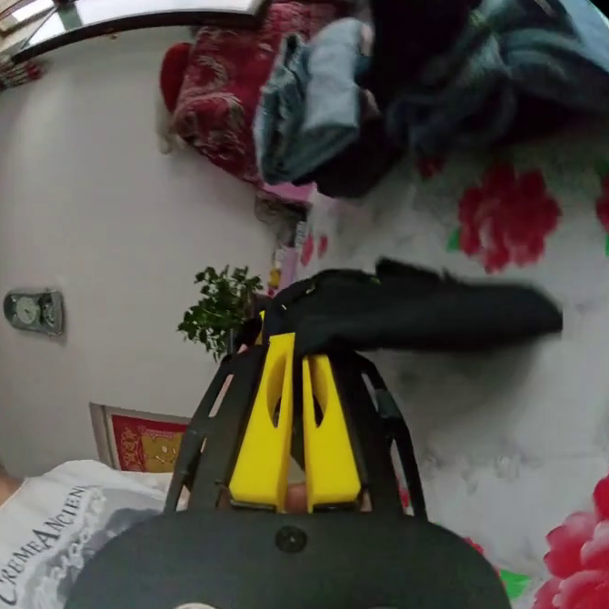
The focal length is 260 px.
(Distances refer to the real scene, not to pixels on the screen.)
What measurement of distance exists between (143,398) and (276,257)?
1.271 metres

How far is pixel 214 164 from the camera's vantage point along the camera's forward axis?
1.240 meters

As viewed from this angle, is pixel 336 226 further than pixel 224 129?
No

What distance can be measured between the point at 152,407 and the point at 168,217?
122.7 cm

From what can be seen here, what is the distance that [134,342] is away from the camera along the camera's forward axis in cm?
133.6

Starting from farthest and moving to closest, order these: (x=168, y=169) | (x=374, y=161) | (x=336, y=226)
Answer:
(x=168, y=169), (x=336, y=226), (x=374, y=161)

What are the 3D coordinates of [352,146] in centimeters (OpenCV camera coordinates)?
(9.0, -28.7, 42.3)

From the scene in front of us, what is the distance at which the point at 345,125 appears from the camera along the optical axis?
0.342 metres

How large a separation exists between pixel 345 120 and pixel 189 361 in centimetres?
150.1

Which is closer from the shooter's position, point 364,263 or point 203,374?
point 364,263

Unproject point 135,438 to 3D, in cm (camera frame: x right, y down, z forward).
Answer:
(-129.5, 99.6, 150.7)

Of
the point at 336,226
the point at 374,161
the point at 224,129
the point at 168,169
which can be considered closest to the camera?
the point at 374,161

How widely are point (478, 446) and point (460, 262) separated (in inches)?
8.69

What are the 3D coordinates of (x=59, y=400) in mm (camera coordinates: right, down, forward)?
(-1763, 623, 1213)

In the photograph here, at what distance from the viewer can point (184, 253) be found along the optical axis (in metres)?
1.334

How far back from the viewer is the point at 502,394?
0.693ft

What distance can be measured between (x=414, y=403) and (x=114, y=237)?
159.4cm

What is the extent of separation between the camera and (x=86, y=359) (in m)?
1.249

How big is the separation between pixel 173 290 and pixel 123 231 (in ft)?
1.505

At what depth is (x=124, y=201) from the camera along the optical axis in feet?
3.832

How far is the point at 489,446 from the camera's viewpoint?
20.6 cm

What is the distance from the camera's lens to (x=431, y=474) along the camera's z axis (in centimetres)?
26.2
